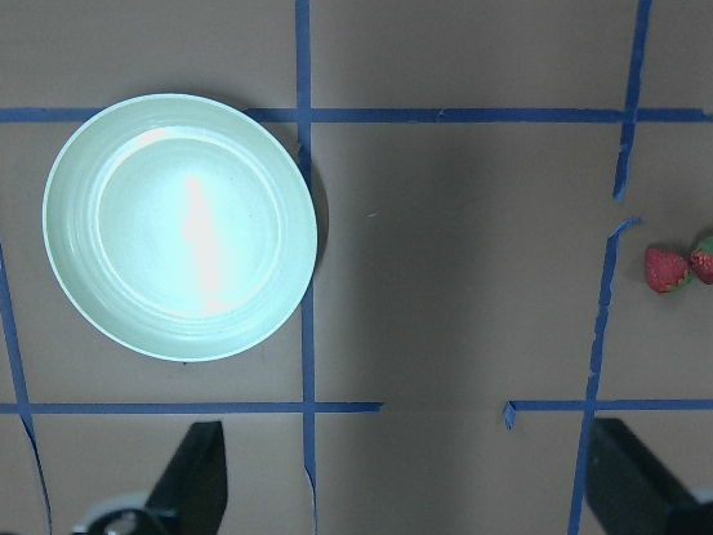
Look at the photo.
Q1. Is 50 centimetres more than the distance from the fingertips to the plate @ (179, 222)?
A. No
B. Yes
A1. B

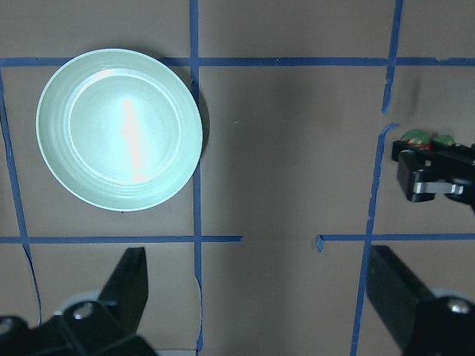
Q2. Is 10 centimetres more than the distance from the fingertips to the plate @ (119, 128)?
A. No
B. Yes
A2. A

